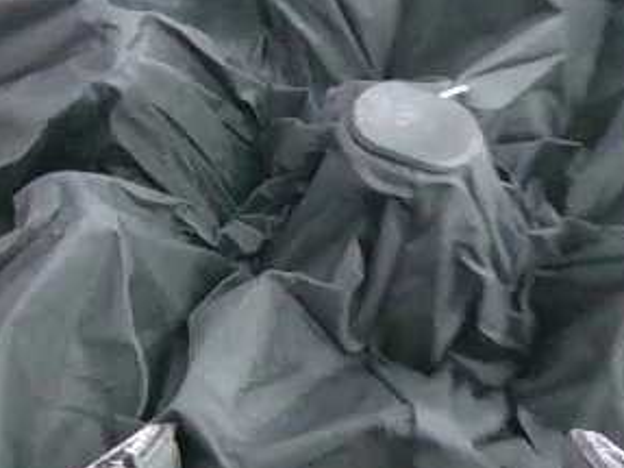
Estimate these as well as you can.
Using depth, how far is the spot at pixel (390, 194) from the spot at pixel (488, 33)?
10.3 cm

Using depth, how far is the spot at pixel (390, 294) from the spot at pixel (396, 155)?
2.4 cm

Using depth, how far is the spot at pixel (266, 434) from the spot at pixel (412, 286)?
3.6 cm

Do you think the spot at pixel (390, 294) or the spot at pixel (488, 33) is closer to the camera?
the spot at pixel (390, 294)

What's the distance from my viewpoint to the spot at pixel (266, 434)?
15.7 cm

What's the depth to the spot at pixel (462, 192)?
15.8 cm

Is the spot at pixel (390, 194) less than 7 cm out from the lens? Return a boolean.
false

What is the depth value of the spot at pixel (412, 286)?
16.3 cm

